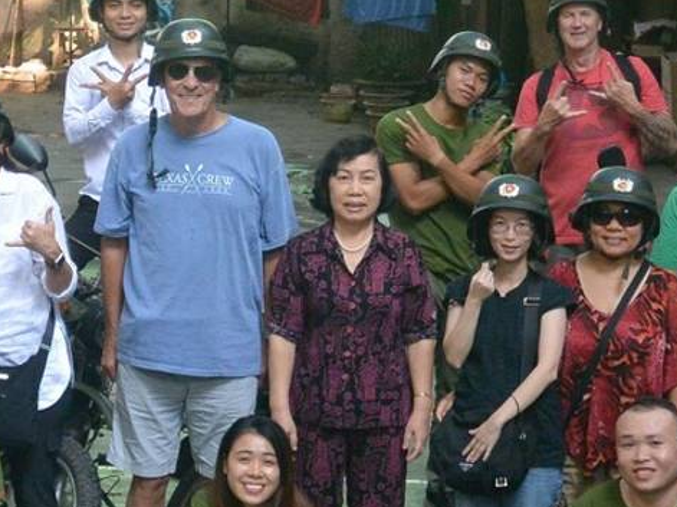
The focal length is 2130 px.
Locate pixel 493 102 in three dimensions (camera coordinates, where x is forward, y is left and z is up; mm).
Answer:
(12811, -924, 902)

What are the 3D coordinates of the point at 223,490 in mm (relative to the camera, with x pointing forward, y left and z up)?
(5701, 309, -638)

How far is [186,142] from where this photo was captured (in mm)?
6416

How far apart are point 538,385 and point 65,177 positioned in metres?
9.86

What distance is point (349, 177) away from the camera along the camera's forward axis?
6.17 meters

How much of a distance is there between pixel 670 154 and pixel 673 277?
1165 mm

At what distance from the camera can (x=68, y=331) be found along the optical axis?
7.10 meters

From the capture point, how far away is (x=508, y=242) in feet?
20.2

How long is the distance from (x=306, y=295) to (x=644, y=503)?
1201mm

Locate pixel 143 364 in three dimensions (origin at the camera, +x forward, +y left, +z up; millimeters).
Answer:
(6370, 588, -333)

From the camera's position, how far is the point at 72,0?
21.0 meters

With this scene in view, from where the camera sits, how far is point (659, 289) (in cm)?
622

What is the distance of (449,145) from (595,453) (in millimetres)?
1275

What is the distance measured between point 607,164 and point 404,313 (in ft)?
4.08

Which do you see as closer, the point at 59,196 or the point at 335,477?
the point at 335,477

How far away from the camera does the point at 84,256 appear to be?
772 cm

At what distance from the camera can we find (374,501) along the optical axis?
624cm

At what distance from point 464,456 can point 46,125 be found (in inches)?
492

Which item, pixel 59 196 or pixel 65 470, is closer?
pixel 65 470

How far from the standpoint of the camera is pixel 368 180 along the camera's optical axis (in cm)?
620

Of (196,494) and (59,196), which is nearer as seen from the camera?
(196,494)
